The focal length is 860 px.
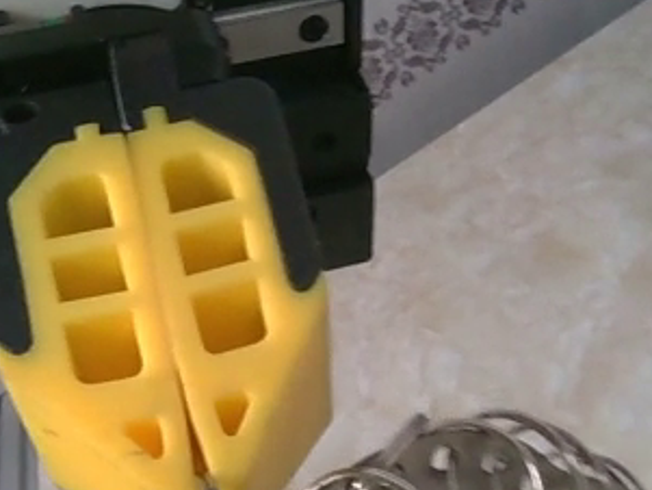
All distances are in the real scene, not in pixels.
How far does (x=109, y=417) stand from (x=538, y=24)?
77.6 cm

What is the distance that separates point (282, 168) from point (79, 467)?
0.06 metres

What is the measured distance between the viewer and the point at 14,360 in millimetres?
119

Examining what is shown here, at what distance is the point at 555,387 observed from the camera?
0.51 metres

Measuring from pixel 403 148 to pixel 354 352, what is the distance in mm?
281

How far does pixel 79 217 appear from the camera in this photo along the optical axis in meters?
0.14

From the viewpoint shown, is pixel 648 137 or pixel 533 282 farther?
pixel 648 137

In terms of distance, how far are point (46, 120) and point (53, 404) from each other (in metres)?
0.05

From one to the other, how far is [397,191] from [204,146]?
24.36 inches

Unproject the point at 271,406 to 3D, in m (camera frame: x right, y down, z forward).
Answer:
(-0.008, 0.023, 0.120)

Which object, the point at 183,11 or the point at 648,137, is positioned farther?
the point at 648,137

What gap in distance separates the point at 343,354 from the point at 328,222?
0.44 metres

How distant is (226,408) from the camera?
0.12 meters

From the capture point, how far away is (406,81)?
0.81 meters

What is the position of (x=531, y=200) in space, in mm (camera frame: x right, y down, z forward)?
(153, -32, 652)

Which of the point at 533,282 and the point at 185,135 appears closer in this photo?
the point at 185,135

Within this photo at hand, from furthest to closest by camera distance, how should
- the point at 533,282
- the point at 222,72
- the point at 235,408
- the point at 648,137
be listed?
the point at 648,137 → the point at 533,282 → the point at 222,72 → the point at 235,408

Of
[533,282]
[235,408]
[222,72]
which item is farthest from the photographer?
[533,282]

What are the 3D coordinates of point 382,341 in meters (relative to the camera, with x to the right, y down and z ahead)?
(0.040, 0.070, 0.612)

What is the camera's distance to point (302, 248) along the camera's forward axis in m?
0.13

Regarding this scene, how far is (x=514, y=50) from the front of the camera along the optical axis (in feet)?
2.71

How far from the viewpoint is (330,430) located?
570mm

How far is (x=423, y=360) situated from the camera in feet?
1.90
